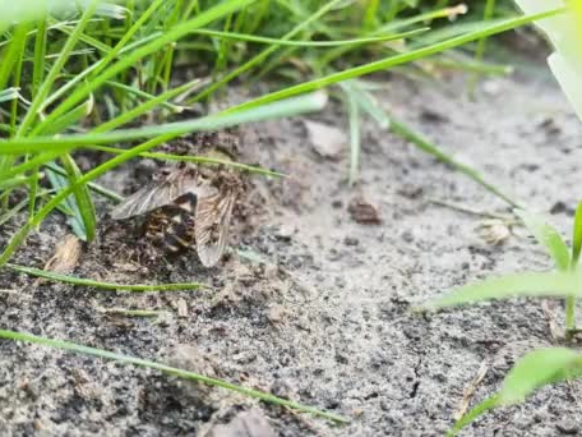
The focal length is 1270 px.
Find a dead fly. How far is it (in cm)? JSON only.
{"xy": [186, 210], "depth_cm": 13.9}
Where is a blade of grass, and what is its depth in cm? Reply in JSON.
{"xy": [147, 366], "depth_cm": 11.9}
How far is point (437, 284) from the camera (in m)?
0.145
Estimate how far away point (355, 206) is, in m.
0.162
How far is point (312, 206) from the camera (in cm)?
16.2
